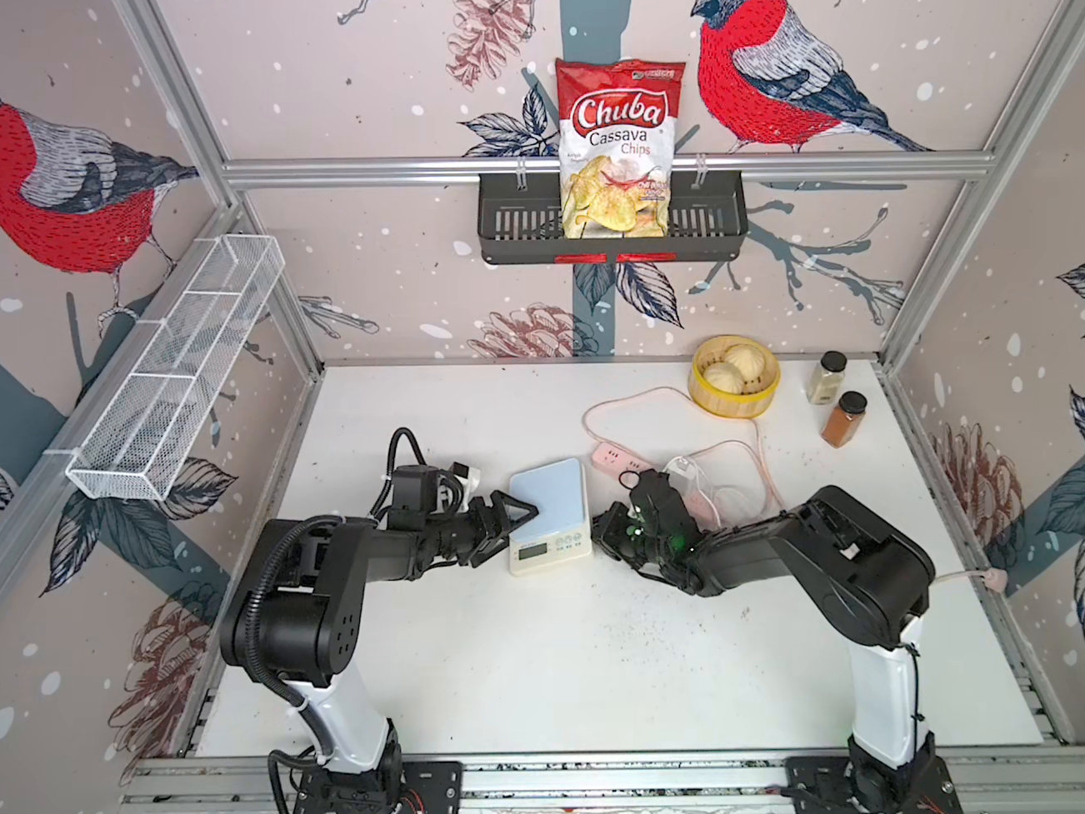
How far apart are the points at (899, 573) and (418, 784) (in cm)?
61.3
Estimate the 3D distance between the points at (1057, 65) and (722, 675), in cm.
94.6
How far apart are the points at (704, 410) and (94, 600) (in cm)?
94.8
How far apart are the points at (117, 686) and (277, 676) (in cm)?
41.2
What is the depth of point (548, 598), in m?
0.903
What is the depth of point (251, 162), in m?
0.935
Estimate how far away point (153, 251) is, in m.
0.830
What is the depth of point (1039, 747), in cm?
79.7
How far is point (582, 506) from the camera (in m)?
0.928
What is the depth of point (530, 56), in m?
0.861
